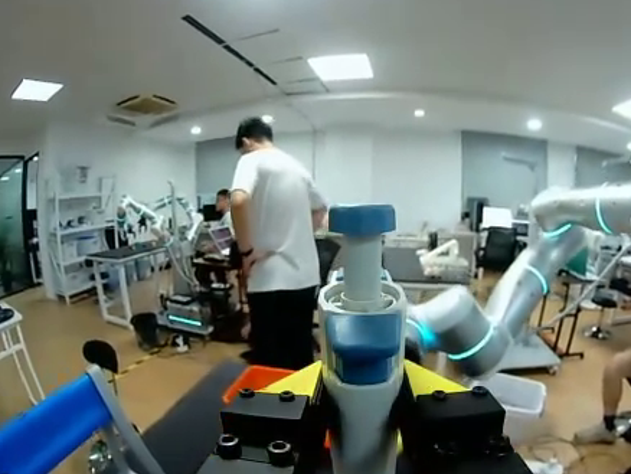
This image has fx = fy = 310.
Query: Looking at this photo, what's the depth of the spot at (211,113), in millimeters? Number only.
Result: 3992
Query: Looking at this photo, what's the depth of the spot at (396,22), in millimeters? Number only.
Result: 1891
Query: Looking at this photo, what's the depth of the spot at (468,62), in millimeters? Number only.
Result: 2359
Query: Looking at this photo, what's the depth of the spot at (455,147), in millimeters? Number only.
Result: 4816
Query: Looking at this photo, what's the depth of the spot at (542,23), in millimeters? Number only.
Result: 1357
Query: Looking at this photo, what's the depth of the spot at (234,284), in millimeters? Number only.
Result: 3432
